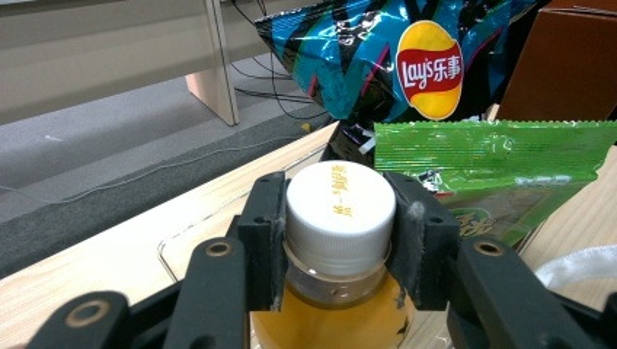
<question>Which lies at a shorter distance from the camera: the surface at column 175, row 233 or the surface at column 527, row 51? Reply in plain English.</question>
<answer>The surface at column 175, row 233 and the surface at column 527, row 51 differ in depth, and the closer of them is the surface at column 527, row 51.</answer>
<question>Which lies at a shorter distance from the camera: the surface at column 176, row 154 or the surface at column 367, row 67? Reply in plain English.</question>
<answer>The surface at column 176, row 154 and the surface at column 367, row 67 differ in depth, and the closer of them is the surface at column 367, row 67.</answer>
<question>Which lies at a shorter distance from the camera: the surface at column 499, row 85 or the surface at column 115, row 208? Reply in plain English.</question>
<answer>The surface at column 499, row 85 and the surface at column 115, row 208 differ in depth, and the closer of them is the surface at column 499, row 85.</answer>
